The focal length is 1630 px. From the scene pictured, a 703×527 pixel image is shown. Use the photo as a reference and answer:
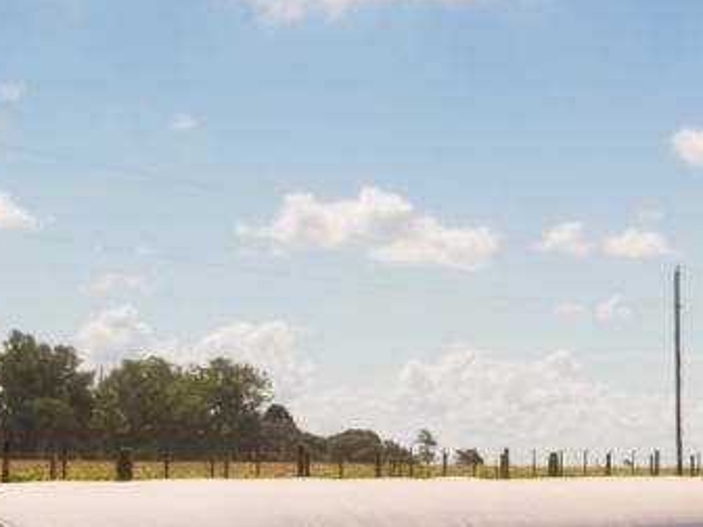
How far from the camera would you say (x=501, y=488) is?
87.1ft

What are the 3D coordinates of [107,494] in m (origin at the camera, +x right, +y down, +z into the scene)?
(-2.96, 2.82, 20.60)

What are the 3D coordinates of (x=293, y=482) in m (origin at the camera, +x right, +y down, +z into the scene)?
(-0.82, 3.18, 24.22)

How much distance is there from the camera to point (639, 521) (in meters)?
27.4

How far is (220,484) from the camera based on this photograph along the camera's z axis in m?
22.6

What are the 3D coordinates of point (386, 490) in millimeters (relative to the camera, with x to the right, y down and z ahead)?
(525, 3317, 24149)

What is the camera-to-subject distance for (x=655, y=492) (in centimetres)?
2940

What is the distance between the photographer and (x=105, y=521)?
1916 cm

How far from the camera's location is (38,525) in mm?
18262

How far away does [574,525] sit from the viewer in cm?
2583

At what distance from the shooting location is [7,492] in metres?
19.4

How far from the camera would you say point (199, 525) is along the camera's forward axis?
20.1 metres
